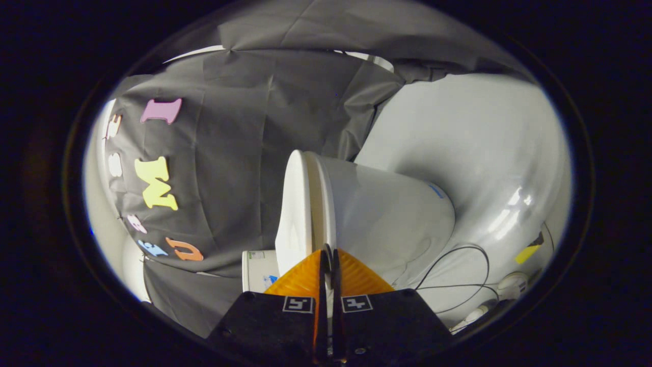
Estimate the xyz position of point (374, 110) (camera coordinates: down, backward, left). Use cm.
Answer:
(-47.2, -79.1, -23.8)

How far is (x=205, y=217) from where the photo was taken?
0.85 m

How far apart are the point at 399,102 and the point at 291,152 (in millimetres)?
672

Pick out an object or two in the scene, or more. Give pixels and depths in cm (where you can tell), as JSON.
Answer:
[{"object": "white container", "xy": [259, 270], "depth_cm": 47.2}, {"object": "glossy white floor", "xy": [484, 153]}, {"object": "white toilet", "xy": [387, 219]}, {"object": "black cloth wall", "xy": [245, 127], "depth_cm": 74.8}, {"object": "white plug", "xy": [512, 283]}, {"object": "seat", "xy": [325, 204]}]

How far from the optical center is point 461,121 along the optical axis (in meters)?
0.34

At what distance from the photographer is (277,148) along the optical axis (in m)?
0.89

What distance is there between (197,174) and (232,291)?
4.323ft

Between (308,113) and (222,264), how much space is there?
157.9cm

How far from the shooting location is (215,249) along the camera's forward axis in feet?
3.25

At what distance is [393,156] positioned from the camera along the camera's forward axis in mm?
674

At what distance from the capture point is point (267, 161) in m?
0.90

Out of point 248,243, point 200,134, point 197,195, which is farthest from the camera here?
point 248,243

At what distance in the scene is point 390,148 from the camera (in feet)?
2.29

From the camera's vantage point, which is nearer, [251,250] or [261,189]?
[261,189]

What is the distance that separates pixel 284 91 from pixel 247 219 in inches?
37.46

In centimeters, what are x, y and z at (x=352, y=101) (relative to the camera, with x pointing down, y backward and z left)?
(-54.0, -79.2, -12.0)

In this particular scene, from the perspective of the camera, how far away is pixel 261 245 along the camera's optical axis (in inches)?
45.75

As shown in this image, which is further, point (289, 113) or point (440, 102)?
point (289, 113)
